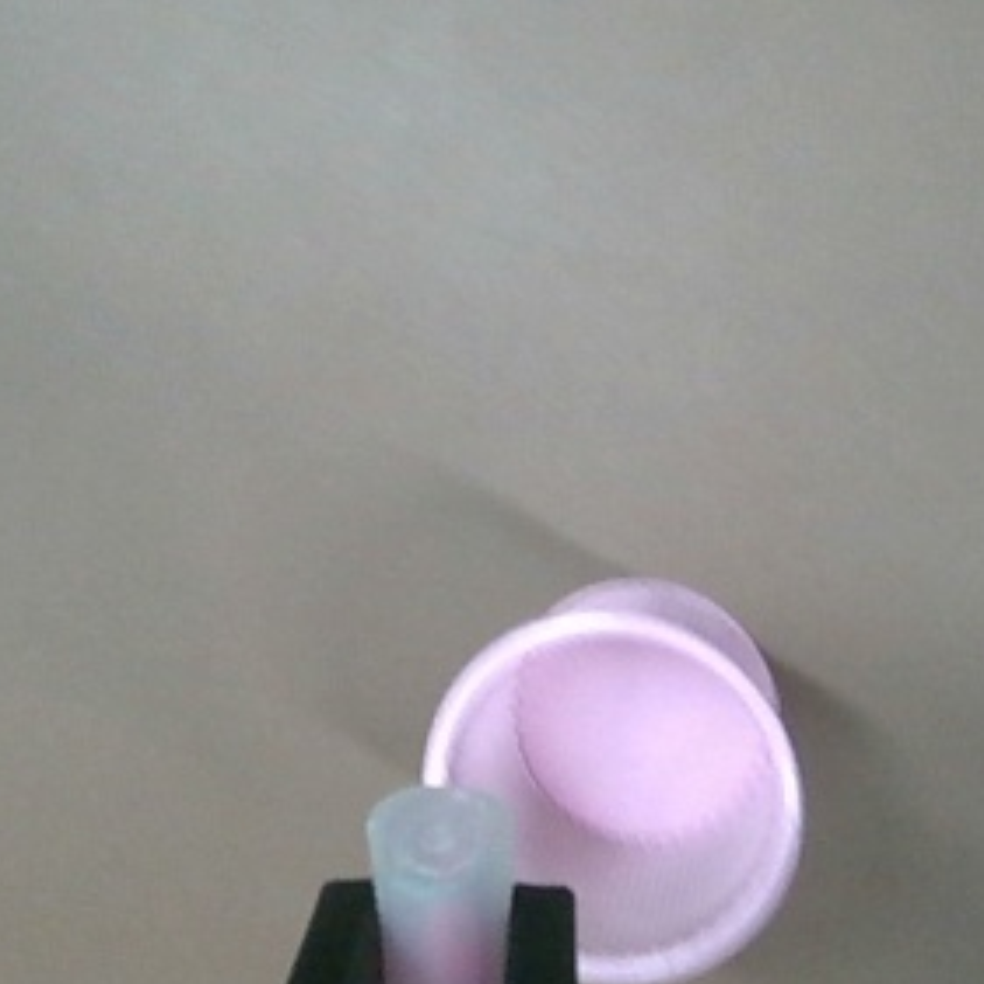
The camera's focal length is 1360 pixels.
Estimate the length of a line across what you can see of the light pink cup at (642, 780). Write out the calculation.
Physical span: about 9.0 cm
Edge pixels: (522, 628), (759, 928)
Apparent span = sqrt((759 - 522)^2 + (928 - 628)^2) = 382 px
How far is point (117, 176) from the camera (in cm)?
43.3
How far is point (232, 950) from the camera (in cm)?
44.5
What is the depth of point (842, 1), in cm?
39.1
